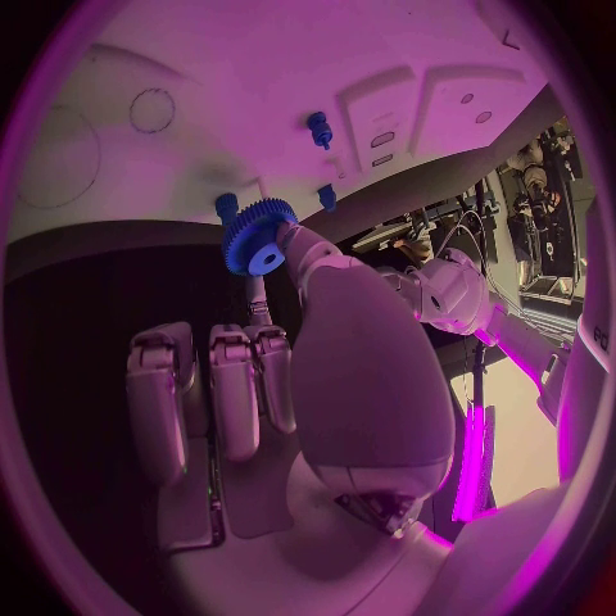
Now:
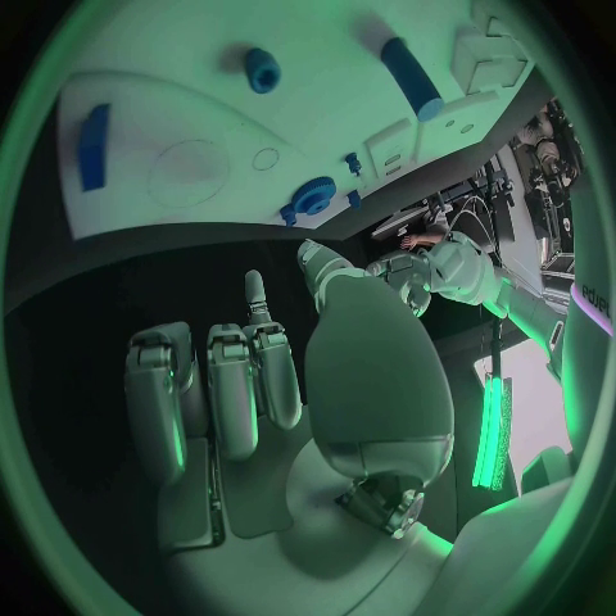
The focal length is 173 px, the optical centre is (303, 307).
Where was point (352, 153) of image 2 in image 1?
[318, 112]
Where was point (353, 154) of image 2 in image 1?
[320, 114]
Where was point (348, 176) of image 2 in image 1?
[315, 157]
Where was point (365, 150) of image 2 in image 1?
[339, 110]
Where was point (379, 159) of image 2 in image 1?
[362, 134]
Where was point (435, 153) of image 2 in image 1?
[438, 147]
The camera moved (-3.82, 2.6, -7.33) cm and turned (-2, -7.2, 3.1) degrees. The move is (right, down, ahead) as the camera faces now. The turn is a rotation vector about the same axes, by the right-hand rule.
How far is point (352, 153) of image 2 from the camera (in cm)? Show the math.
In image 1: (318, 112)
Lens distortion: too large to triangulate
Depth: about 15.9 cm
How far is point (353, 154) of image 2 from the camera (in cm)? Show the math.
In image 1: (320, 114)
Lens distortion: too large to triangulate
Depth: about 15.9 cm
